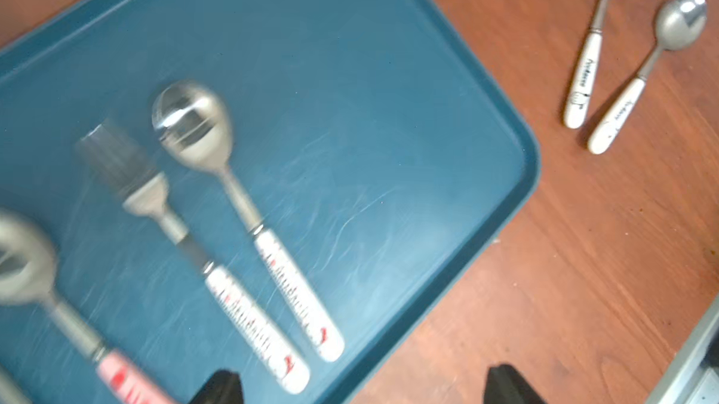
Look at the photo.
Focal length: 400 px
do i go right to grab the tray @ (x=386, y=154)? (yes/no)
yes

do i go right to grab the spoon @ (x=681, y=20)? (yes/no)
yes

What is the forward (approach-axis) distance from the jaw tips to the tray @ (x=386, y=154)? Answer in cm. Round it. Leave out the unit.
18

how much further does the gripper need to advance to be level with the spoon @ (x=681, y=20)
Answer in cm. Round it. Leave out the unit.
29

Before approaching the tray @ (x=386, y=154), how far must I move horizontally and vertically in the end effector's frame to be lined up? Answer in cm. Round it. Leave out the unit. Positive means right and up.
[1, -4]

